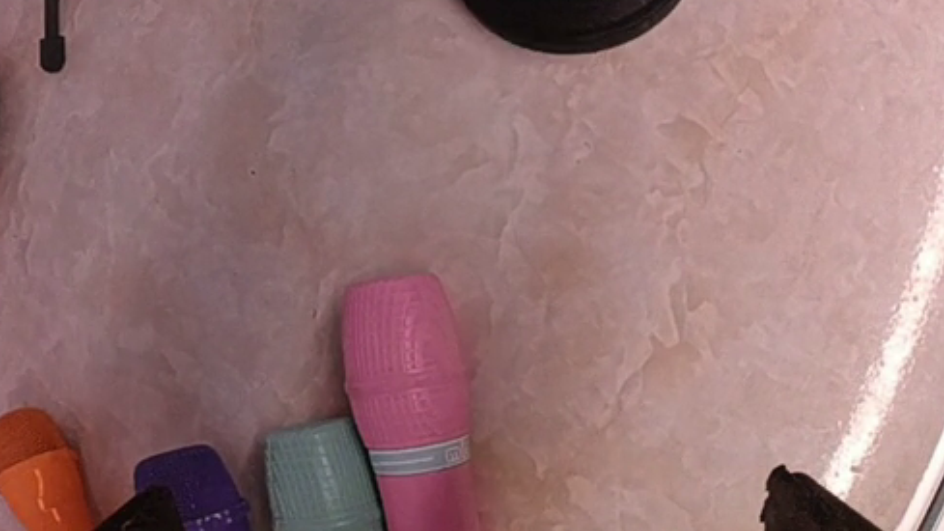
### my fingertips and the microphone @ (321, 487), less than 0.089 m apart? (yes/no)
No

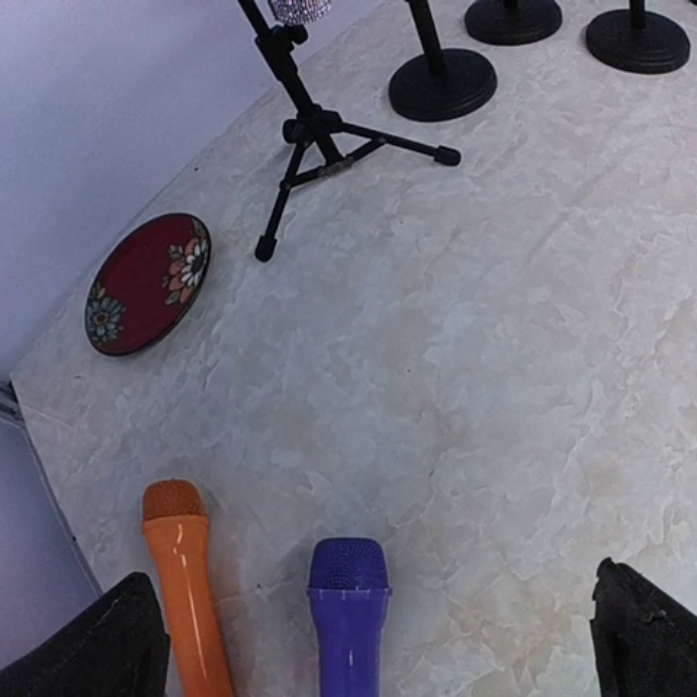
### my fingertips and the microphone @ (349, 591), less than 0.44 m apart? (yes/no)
Yes

